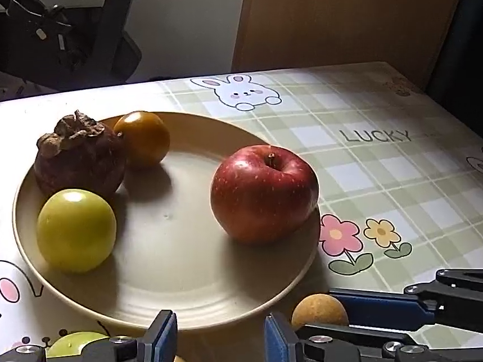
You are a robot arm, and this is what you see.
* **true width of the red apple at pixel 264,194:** 6.4 cm
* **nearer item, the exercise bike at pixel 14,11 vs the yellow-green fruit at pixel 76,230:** the yellow-green fruit
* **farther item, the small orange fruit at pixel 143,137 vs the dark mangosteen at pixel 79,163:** the small orange fruit
